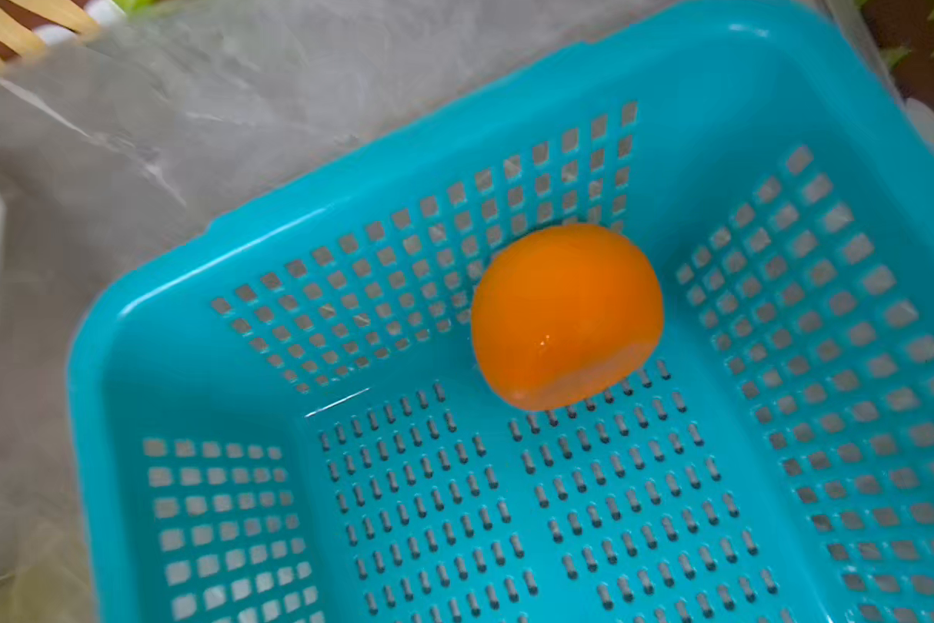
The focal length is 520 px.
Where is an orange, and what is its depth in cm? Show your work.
Position in the image: (569, 305)
Endpoints: (475, 351), (655, 275)
Span in the image = √((655 − 475)² + (351 − 275)²) = 195 px
Real span ≈ 7.2 cm
Distance = focal length × real span ÷ span in the image = 520 × 7.2 ÷ 195 = 19.2 cm
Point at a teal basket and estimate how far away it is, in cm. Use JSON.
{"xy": [410, 577], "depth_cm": 23.6}
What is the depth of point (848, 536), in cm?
18.8
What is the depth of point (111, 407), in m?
0.179
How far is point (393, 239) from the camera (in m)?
0.190
